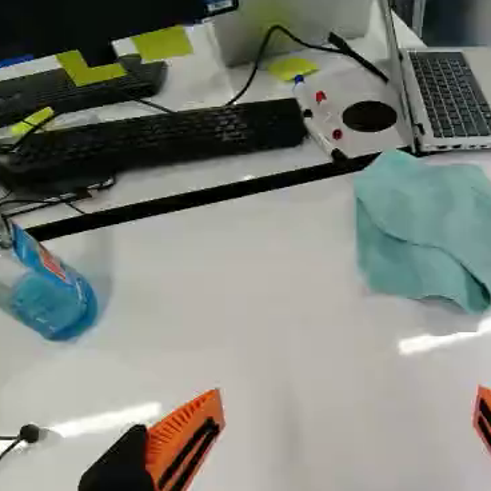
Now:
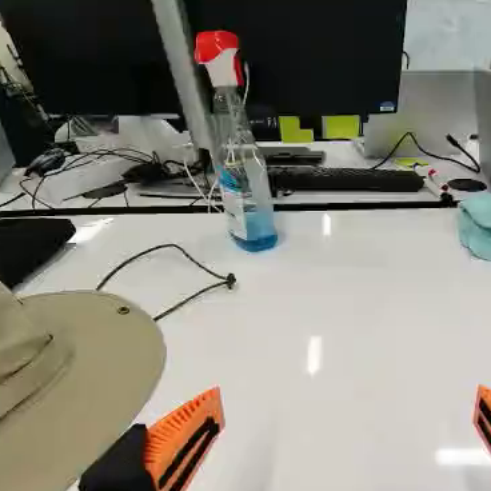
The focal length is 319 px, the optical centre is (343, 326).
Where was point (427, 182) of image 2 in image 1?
[313, 122]
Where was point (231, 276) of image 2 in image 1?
[27, 430]
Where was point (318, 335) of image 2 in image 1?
out of view
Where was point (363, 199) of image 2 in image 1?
[222, 176]
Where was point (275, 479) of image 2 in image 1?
out of view
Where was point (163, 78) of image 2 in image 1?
out of view
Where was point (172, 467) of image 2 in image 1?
on the gripper
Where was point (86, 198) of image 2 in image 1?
out of view
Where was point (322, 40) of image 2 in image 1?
out of view
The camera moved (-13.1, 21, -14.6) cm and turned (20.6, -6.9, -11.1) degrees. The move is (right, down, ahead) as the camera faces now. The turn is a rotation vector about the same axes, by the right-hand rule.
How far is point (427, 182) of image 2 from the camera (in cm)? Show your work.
In image 1: (313, 122)
Lens distortion: small
Corrected for the turn = (313, 122) rotated by (-20.6, 6.9, 11.1) degrees = (377, 259)
Shift in y = 259 - 182 = 77 px
Pixels from centre = 259 - 326 = -67 px
Depth = (focal length * move down - pixels from centre * move ahead) / shift = (319 * 21 - (-67) * (-14.6)) / 77 = (6699 - 978.2) / 77 = 5720.8 / 77 = 74.3 cm
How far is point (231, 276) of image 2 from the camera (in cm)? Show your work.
In image 1: (27, 430)
Lens distortion: too large to triangulate
Estimated depth ≈ 42.0 cm
